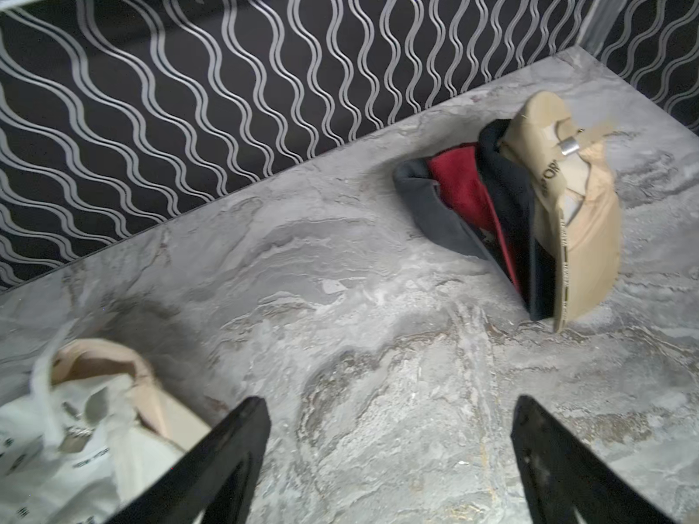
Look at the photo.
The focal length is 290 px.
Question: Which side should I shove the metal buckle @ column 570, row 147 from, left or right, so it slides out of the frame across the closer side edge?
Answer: left

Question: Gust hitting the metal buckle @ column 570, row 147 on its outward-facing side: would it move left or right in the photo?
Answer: left

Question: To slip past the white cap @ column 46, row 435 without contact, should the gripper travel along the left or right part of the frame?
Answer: right

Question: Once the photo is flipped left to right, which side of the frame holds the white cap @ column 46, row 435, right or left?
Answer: right

